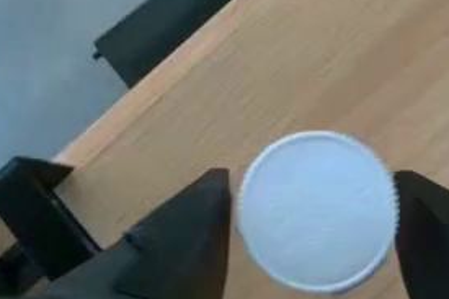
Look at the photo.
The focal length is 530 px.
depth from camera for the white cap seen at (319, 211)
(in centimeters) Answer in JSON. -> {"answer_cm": 8.4}
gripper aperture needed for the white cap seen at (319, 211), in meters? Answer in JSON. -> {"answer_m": 0.025}
